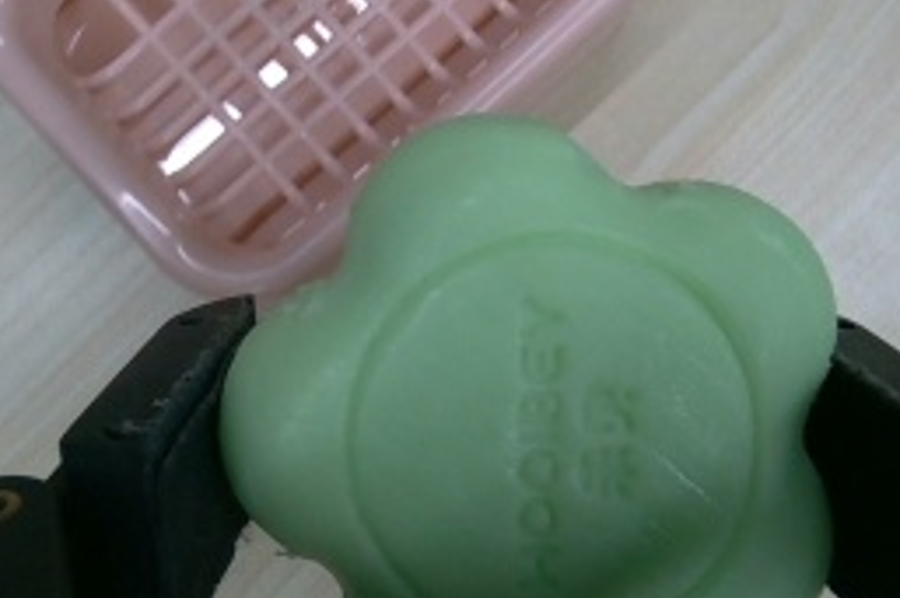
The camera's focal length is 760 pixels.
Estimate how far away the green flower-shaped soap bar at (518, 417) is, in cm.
7.6
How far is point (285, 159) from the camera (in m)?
0.161
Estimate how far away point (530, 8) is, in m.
0.162
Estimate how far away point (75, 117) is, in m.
0.139
